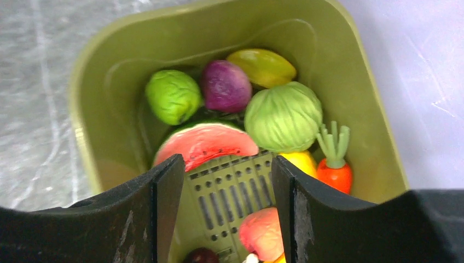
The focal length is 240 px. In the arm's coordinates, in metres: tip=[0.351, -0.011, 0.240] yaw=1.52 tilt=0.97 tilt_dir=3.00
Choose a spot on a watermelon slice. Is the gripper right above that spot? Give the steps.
Watermelon slice: pixel (205, 143)
Where the gripper would land: (215, 155)
Gap right in the picture ~ -0.014 m
Gap up in the picture ~ 0.016 m
Picture right, in the arm's axes = (cos(yaw), sin(yaw)) = (cos(1.52), sin(1.52)) = (0.051, 0.999)
Picture up, in the arm's axes = (-sin(yaw), cos(yaw)) = (-0.999, 0.051)
Move = gap right * picture right + gap up * picture up = -0.014 * (0.051, 0.999) + 0.016 * (-0.999, 0.051) = (-0.017, -0.013) m
New position = tip + move = (0.351, -0.011) + (-0.017, -0.013) = (0.334, -0.024) m
Distance to move = sqrt((-0.017)**2 + (-0.013)**2) = 0.021 m
Lined up (within 0.02 m)? 0.021 >= 0.02, so no
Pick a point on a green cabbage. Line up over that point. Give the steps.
Green cabbage: pixel (283, 116)
Where the gripper would land: (215, 155)
Gap right in the picture ~ 0.073 m
Gap up in the picture ~ 0.046 m
Picture right, in the arm's axes = (cos(yaw), sin(yaw)) = (cos(1.52), sin(1.52)) = (0.051, 0.999)
Picture up, in the arm's axes = (-sin(yaw), cos(yaw)) = (-0.999, 0.051)
Move = gap right * picture right + gap up * picture up = 0.073 * (0.051, 0.999) + 0.046 * (-0.999, 0.051) = (-0.042, 0.075) m
New position = tip + move = (0.351, -0.011) + (-0.042, 0.075) = (0.309, 0.064) m
Distance to move = sqrt((-0.042)**2 + 0.075**2) = 0.086 m
Lined up to begin with (within 0.02 m)? 0.086 >= 0.02, so no
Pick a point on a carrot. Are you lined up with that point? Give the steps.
Carrot: pixel (335, 170)
Where the gripper would land: (215, 155)
Gap right in the picture ~ 0.143 m
Gap up in the picture ~ -0.017 m
Picture right, in the arm's axes = (cos(yaw), sin(yaw)) = (cos(1.52), sin(1.52)) = (0.051, 0.999)
Picture up, in the arm's axes = (-sin(yaw), cos(yaw)) = (-0.999, 0.051)
Move = gap right * picture right + gap up * picture up = 0.143 * (0.051, 0.999) + (-0.017) * (-0.999, 0.051) = (0.024, 0.142) m
New position = tip + move = (0.351, -0.011) + (0.024, 0.142) = (0.375, 0.131) m
Distance to move = sqrt(0.024**2 + 0.142**2) = 0.144 m
Lined up (within 0.02 m)? 0.144 >= 0.02, so no
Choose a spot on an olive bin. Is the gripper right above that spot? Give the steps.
Olive bin: pixel (82, 137)
Where the gripper would land: (215, 155)
Gap right in the picture ~ -0.113 m
Gap up in the picture ~ 0.017 m
Picture right, in the arm's axes = (cos(yaw), sin(yaw)) = (cos(1.52), sin(1.52)) = (0.051, 0.999)
Picture up, in the arm's axes = (-sin(yaw), cos(yaw)) = (-0.999, 0.051)
Move = gap right * picture right + gap up * picture up = -0.113 * (0.051, 0.999) + 0.017 * (-0.999, 0.051) = (-0.023, -0.112) m
New position = tip + move = (0.351, -0.011) + (-0.023, -0.112) = (0.328, -0.123) m
Distance to move = sqrt((-0.023)**2 + (-0.112)**2) = 0.114 m
Lined up (within 0.02 m)? 0.114 >= 0.02, so no
